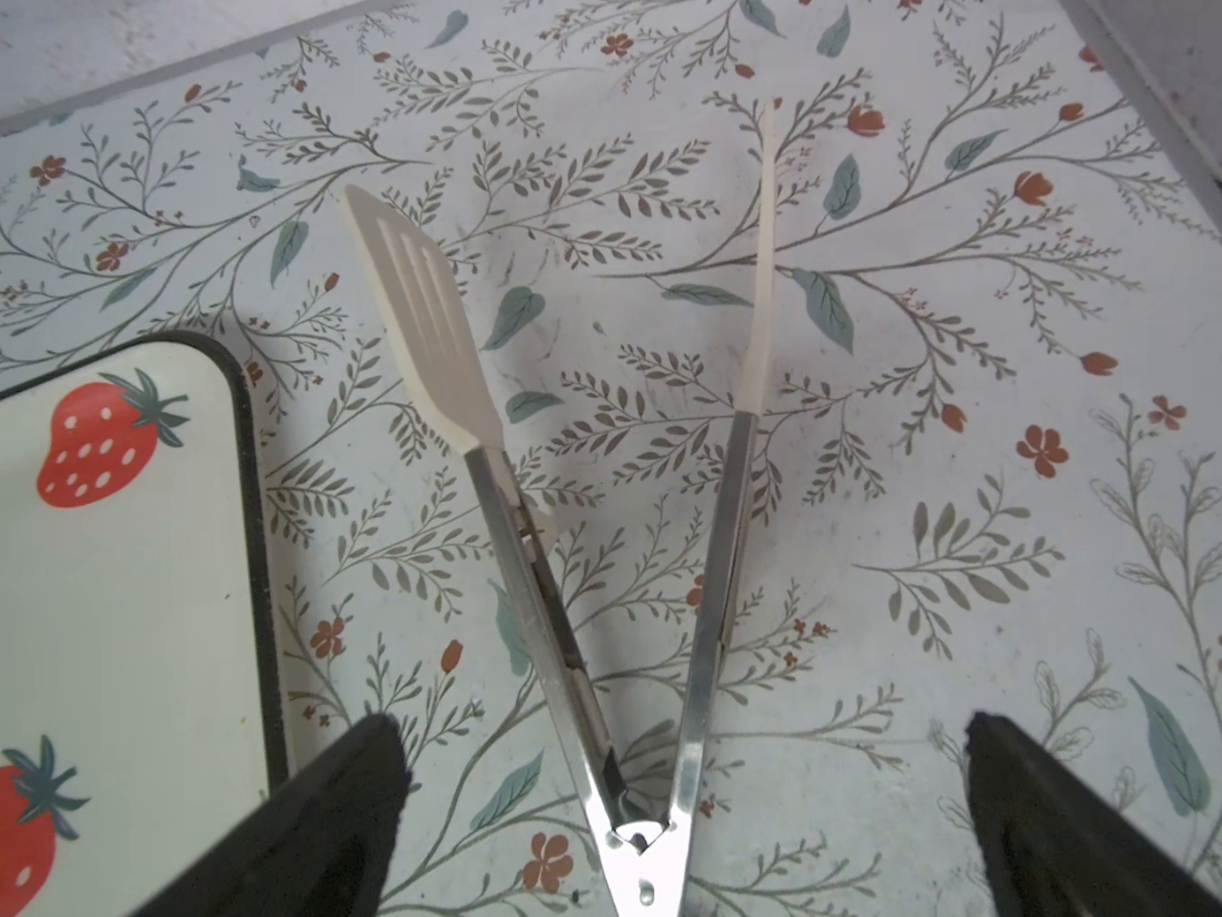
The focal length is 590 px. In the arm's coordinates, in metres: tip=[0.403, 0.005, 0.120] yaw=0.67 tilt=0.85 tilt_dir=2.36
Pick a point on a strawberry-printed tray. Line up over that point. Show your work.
Strawberry-printed tray: pixel (31, 558)
Where the gripper would land: (724, 705)
Error right in the picture ~ -0.270 m
Error up in the picture ~ 0.048 m
Picture right, in the arm's axes = (cos(yaw), sin(yaw)) = (cos(0.67), sin(0.67)) = (0.784, 0.621)
Picture up, in the arm's axes = (-sin(yaw), cos(yaw)) = (-0.621, 0.784)
Move = error right * picture right + error up * picture up = -0.270 * (0.784, 0.621) + 0.048 * (-0.621, 0.784) = (-0.241, -0.130) m
Target = tip + move = (0.403, 0.005) + (-0.241, -0.130) = (0.162, -0.125) m
Distance to move = sqrt((-0.241)**2 + (-0.130)**2) = 0.274 m
Lined up before moving (within 0.02 m)? 0.274 >= 0.02, so no
